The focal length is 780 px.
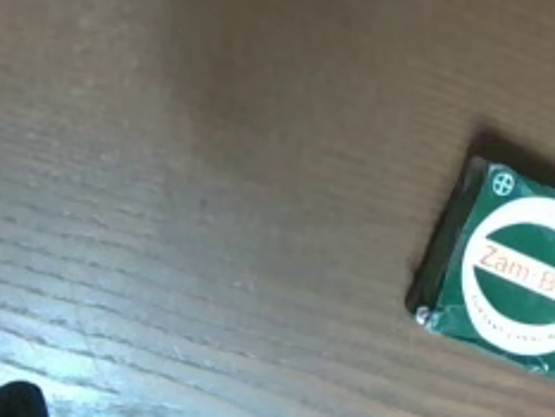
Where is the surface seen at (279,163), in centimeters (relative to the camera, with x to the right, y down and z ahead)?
(0.2, -1.6, 27.3)

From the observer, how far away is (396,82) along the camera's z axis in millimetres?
276

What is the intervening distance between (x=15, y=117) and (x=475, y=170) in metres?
0.153

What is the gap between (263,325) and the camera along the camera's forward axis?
277 mm

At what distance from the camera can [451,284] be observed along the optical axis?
0.259 metres

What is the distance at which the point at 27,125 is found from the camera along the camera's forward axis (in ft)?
0.863

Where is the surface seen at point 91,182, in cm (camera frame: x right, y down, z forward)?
(-5.9, -0.9, 26.7)

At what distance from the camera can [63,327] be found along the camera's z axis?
0.882 feet

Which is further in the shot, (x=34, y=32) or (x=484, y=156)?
(x=484, y=156)

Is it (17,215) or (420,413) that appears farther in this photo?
(420,413)

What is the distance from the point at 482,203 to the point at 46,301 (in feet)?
0.478

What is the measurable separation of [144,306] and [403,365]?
9.4 cm

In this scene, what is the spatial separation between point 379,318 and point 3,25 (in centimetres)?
15.9

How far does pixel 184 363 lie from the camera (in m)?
0.275

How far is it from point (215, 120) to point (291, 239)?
4.9 cm

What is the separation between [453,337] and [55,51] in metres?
0.161

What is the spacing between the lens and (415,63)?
0.276 m

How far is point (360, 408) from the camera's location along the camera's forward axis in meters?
0.283

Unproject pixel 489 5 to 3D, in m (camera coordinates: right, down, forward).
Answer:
(0.079, -0.076, 0.277)

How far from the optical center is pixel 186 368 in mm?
275
